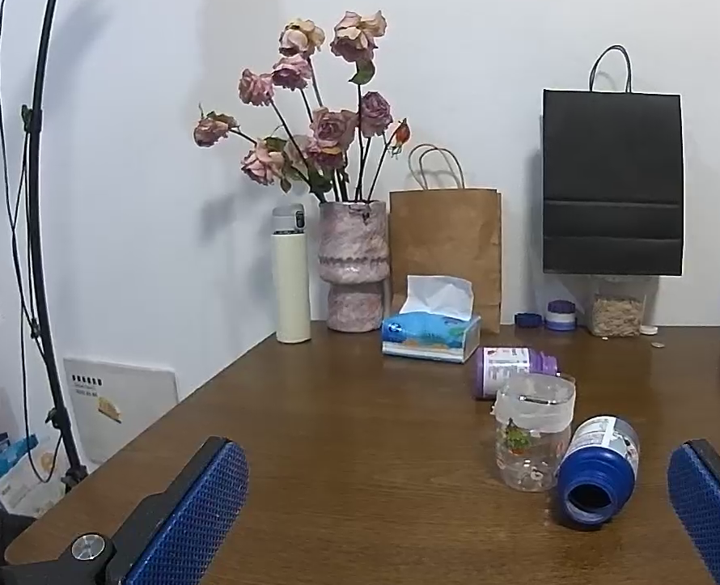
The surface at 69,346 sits 48.9 in from the camera.
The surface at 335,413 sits 22.6 in from the camera.
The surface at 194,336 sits 44.6 in from the camera.
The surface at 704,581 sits 9.2 in from the camera.
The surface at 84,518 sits 14.0 in from the camera.
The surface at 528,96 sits 34.0 in from the camera.
